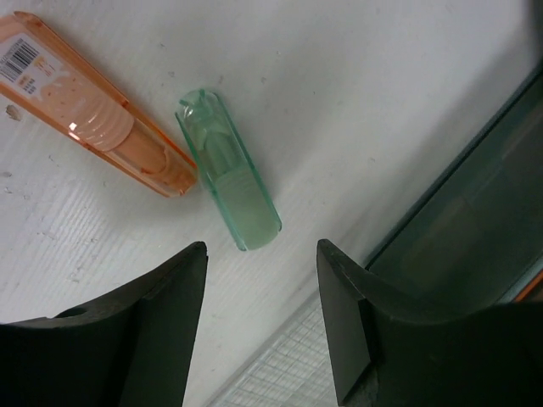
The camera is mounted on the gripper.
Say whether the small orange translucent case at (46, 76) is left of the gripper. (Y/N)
Y
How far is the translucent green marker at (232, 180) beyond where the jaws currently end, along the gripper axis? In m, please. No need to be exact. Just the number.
0.03
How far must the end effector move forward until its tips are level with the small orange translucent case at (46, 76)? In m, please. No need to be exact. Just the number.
0.02
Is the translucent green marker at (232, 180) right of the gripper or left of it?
left
